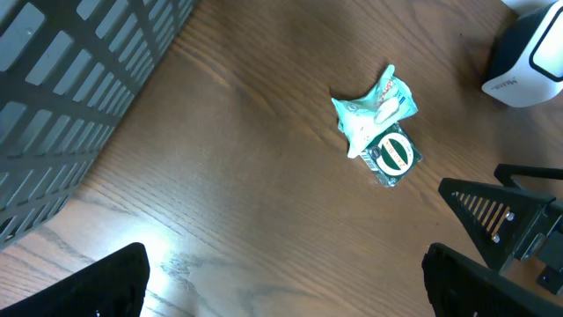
How much approach distance remains between the fingertips and the teal packet seen at (x=368, y=114)? Round it. Roughly 27 centimeters.
On which side, left or right, of the fingers is the teal packet seen at (x=368, y=114)? Right.
